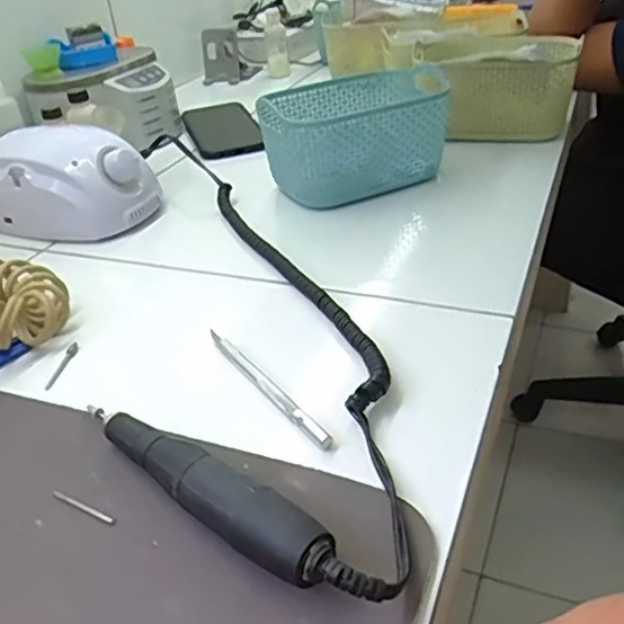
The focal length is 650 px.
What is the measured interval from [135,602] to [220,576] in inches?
1.41

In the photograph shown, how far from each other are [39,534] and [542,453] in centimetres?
125.0

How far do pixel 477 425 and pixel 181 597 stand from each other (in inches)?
6.56

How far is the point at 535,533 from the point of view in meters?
1.262

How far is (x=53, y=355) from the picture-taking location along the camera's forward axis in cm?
42.7

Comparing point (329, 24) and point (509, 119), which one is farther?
point (329, 24)

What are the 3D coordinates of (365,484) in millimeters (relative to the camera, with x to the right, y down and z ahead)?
(25, 82, 311)

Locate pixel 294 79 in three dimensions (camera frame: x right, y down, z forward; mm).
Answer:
(-28, -370, 1039)

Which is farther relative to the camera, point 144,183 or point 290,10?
point 290,10

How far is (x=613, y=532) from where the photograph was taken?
4.140ft

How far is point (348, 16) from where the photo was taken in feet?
3.020

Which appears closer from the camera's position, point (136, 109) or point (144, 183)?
point (144, 183)

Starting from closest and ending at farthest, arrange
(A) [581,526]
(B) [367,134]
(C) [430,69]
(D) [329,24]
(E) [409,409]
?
1. (E) [409,409]
2. (B) [367,134]
3. (C) [430,69]
4. (D) [329,24]
5. (A) [581,526]

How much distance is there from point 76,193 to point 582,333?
1.485m

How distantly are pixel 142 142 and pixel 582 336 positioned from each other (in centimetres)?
135.2

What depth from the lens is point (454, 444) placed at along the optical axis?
331 millimetres

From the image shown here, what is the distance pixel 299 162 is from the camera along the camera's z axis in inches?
22.18

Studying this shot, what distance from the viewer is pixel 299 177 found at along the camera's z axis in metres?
0.571

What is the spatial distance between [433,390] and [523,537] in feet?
3.367

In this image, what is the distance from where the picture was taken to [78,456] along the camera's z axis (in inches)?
13.27

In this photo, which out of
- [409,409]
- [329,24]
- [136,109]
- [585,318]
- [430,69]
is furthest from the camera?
[585,318]

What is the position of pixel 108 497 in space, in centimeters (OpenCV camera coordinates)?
(-9.8, 8.9, 31.5)

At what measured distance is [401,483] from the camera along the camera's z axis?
311 mm
